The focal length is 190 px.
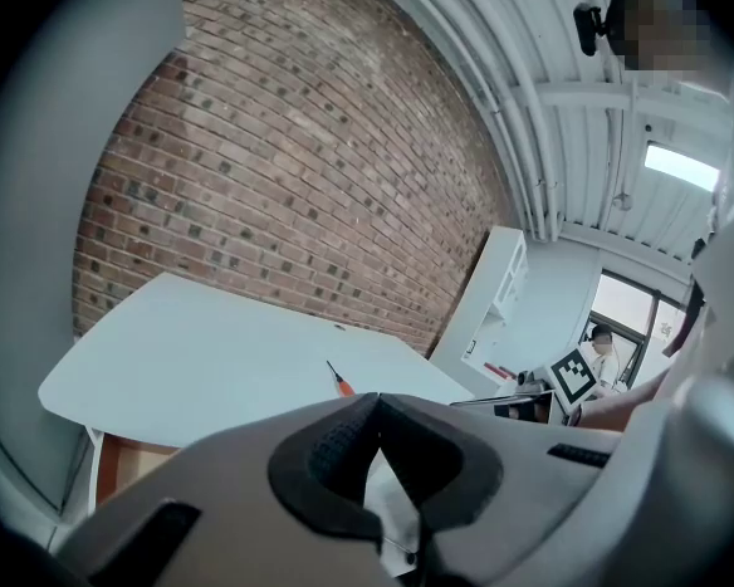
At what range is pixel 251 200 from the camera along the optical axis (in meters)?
0.605

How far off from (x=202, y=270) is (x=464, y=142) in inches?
66.14

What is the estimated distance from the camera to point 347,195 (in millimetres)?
794

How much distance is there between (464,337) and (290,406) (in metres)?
1.434

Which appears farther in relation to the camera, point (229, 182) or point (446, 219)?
point (446, 219)

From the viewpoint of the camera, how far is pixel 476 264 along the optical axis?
161.6 cm

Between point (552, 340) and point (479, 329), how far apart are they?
1.051 m

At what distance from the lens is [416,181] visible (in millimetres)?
962

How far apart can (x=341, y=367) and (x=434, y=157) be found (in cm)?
121.3

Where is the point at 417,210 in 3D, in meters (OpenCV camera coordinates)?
(0.290, -0.483, 1.035)

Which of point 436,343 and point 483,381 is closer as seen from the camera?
point 483,381

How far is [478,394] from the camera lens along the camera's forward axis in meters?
1.172

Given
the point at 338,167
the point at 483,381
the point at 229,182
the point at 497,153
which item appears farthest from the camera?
the point at 497,153

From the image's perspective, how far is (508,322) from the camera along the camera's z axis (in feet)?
6.316

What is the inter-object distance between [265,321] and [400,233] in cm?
79.6

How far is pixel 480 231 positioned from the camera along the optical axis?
1.495m

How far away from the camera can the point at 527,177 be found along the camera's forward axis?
1.383 meters

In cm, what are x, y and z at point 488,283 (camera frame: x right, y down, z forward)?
(98.0, -8.9, 138.0)

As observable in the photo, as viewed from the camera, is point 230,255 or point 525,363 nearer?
point 230,255

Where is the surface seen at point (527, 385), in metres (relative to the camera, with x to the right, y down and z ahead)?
(0.220, 0.125, 0.196)

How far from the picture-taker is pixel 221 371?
12.12 inches

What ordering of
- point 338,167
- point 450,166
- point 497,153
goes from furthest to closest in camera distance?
point 497,153, point 450,166, point 338,167

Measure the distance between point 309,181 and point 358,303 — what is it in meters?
0.630
